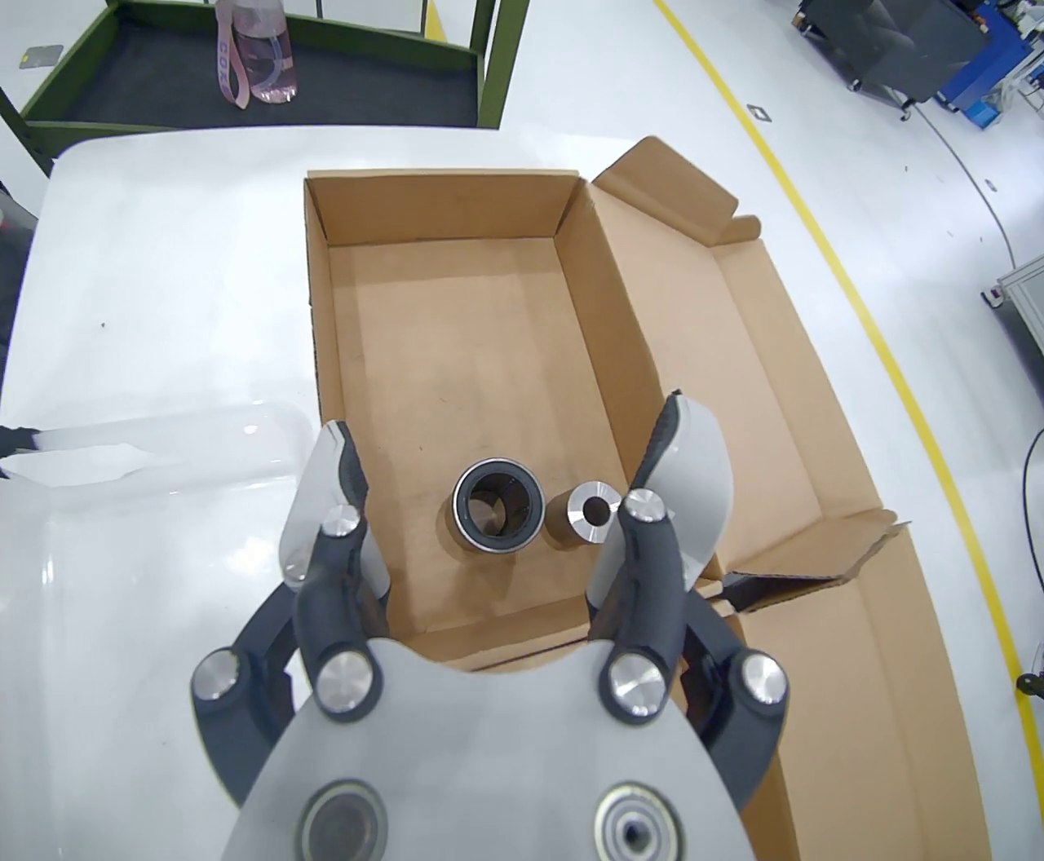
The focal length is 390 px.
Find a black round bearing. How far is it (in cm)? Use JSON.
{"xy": [502, 485], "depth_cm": 23.8}
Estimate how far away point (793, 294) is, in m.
1.307
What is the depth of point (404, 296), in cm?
31.8
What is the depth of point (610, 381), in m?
0.309
